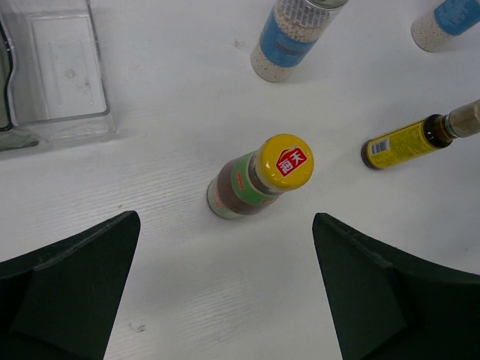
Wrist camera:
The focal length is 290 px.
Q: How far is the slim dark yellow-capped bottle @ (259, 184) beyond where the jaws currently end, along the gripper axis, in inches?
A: 1.3 inches
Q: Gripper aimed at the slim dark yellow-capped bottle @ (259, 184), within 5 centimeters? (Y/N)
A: Y
